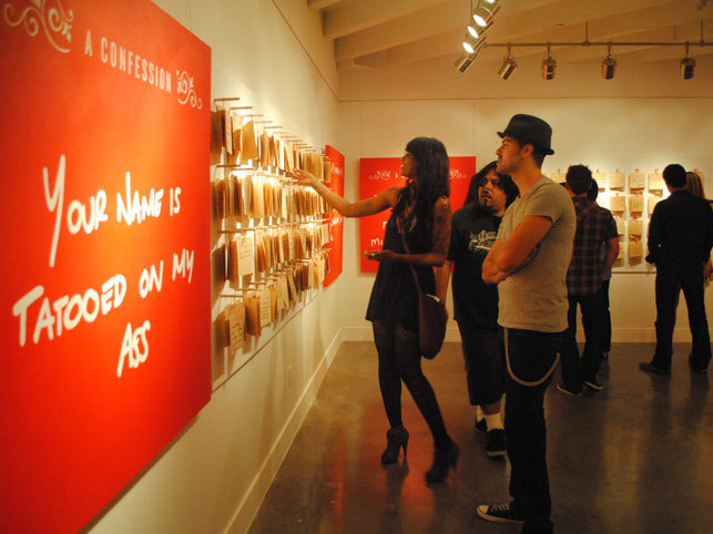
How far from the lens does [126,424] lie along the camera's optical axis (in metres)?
1.31

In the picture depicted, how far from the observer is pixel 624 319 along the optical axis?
6.38m

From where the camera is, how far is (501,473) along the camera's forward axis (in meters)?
3.01

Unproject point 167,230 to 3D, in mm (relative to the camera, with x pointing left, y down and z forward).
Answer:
(494, -95, 1527)

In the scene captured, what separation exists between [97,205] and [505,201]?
2.48 metres

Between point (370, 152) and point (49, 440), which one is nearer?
point (49, 440)

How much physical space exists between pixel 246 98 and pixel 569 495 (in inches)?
92.9

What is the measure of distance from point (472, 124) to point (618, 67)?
1.68 m

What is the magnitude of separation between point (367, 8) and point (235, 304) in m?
3.16

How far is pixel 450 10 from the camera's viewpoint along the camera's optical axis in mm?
4756

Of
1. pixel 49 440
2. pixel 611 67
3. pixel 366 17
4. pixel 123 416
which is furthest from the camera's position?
pixel 611 67

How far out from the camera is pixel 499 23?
206 inches

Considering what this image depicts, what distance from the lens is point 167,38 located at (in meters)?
1.49

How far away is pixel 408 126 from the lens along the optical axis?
6.31 metres

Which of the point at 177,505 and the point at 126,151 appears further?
the point at 177,505

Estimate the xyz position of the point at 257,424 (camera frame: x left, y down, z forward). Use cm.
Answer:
(45, 72, 267)

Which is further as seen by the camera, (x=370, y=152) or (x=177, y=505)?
(x=370, y=152)

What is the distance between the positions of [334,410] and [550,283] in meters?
2.27

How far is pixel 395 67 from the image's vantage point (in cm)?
623

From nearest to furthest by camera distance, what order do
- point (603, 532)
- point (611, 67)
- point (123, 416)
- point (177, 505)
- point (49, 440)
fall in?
point (49, 440) → point (123, 416) → point (177, 505) → point (603, 532) → point (611, 67)

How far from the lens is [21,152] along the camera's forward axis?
0.93 meters

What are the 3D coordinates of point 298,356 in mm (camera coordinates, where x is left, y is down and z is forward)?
(366, 567, 3700)

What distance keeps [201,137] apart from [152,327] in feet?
2.09
